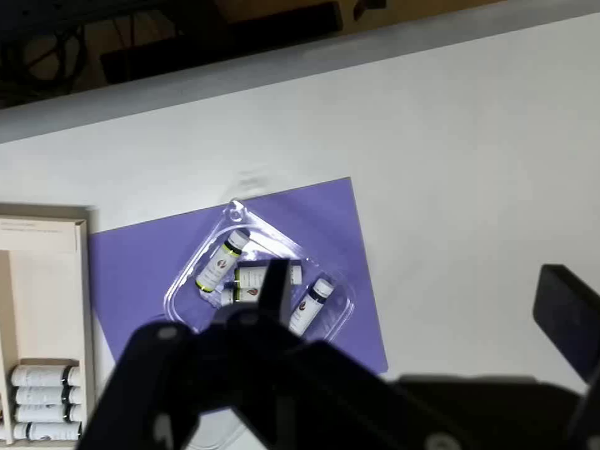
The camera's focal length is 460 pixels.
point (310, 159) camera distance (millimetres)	530
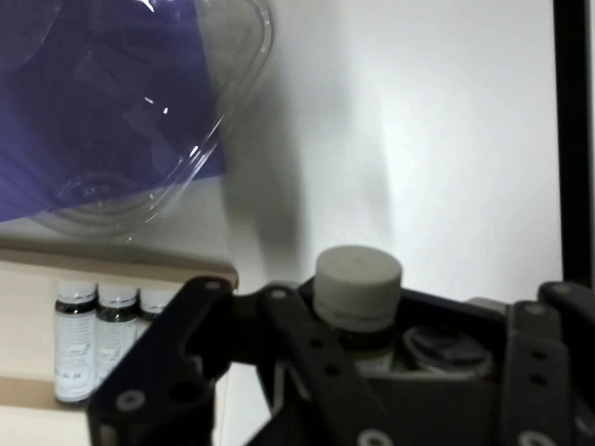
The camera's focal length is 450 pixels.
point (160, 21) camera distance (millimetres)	239
